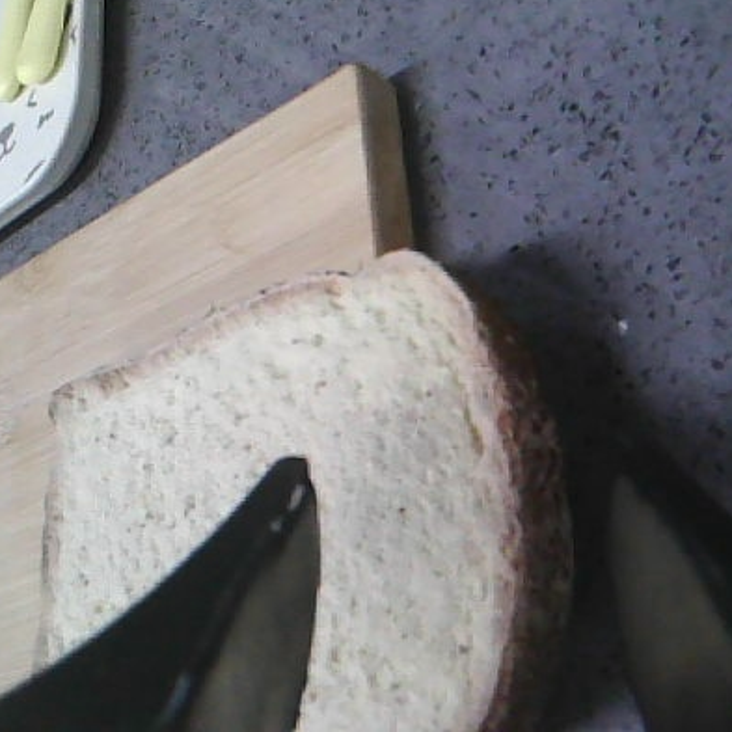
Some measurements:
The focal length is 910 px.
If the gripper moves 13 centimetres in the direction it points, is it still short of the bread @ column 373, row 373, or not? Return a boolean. false
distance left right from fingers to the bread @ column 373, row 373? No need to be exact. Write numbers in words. two centimetres to the left
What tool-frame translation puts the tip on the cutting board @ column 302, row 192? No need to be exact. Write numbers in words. four centimetres to the left, zero centimetres up, thirteen centimetres forward
